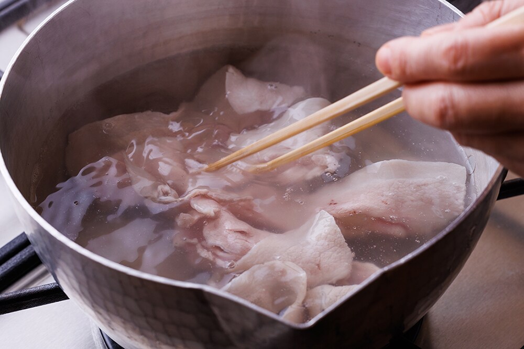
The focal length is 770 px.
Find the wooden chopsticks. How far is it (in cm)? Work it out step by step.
Position in the image: (312, 121)
Edge pixels: (206, 170), (398, 82)
Size in pixels = sqrt((398 - 206)^2 + (170 - 82)^2) = 211 px
Real size ≈ 7.9 cm
Depth = focal length * real size / size in pixels = 770 * 7.9 / 211 = 28.8 cm
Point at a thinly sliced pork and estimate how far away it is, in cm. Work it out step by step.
Position in the image: (396, 198)
Edge pixels: (318, 205), (465, 190)
Size in pixels = sqrt((465 - 318)^2 + (205 - 190)^2) = 148 px
Real size ≈ 6.3 cm
Depth = focal length * real size / size in pixels = 770 * 6.3 / 148 = 32.8 cm
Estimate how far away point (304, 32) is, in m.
0.40
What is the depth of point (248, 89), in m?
0.40
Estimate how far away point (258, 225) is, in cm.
33.5
